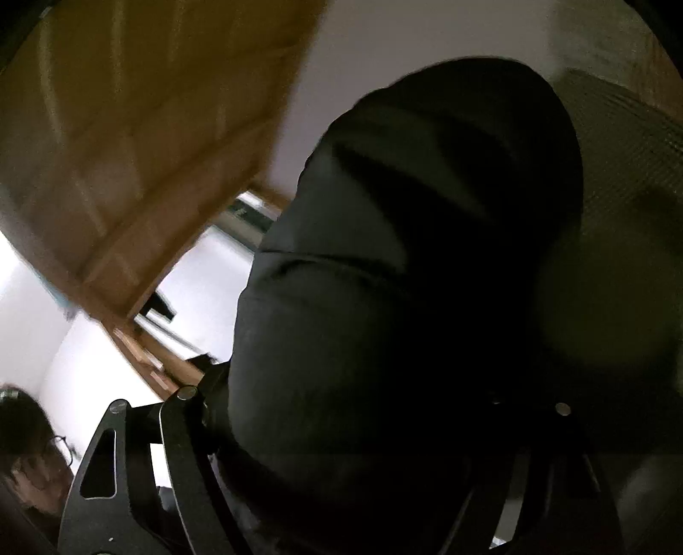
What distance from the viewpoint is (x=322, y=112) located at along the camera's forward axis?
1102mm

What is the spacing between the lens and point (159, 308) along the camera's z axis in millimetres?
1161

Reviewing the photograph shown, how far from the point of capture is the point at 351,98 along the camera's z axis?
3.248 ft

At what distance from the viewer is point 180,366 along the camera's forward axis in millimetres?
1042

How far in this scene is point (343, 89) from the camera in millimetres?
967

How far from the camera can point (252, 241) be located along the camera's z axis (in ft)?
7.975

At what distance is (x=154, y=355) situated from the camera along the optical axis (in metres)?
1.011

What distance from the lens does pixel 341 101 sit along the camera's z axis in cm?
102.1

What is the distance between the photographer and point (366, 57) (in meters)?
0.807
